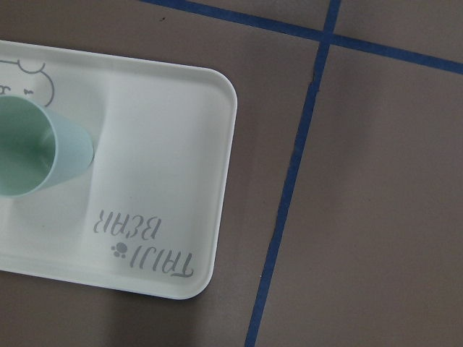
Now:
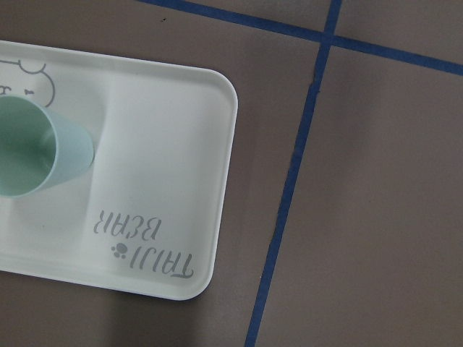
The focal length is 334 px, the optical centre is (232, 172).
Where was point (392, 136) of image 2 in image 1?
[392, 135]
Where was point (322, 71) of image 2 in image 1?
[321, 70]
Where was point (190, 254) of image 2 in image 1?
[190, 254]
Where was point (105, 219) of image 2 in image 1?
[105, 218]
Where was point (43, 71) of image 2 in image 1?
[42, 70]
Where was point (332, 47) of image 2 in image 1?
[331, 46]
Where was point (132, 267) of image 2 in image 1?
[132, 266]
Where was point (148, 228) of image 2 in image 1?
[148, 227]
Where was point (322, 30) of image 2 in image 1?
[321, 28]
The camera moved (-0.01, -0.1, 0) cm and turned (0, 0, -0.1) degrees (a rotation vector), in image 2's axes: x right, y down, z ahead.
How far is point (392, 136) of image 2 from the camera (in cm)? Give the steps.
Match in image 1: (392, 135)
Lens distortion: small
Corrected for the turn = (392, 135) rotated by (0, 0, 0.1) degrees = (392, 135)
Parallax in y = 135 - 136 = -1 px, too small to triangulate
Depth ≈ 32.4 cm
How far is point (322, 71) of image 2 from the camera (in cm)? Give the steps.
Match in image 1: (321, 70)
Lens distortion: small
Corrected for the turn = (321, 70) rotated by (0, 0, 0.1) degrees = (321, 70)
Parallax in x = 321 - 322 = -1 px, too small to triangulate
Depth ≈ 32.4 cm
